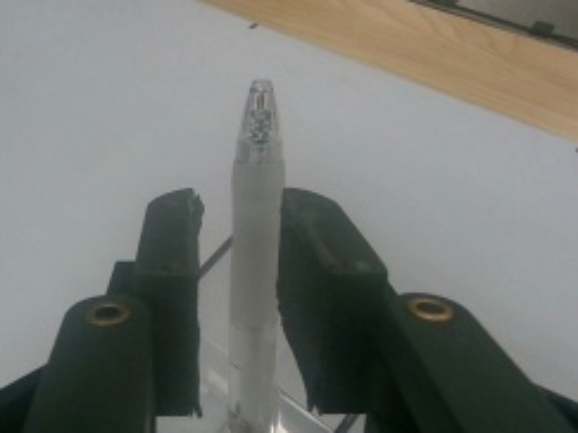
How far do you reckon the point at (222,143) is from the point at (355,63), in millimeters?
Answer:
99 mm
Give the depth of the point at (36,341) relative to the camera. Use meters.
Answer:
0.208 m
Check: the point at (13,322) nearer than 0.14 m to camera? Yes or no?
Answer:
no
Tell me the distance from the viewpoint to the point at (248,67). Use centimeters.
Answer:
32.1 cm
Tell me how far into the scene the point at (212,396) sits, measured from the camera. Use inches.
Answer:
7.8 in
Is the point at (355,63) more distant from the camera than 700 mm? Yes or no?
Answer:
no
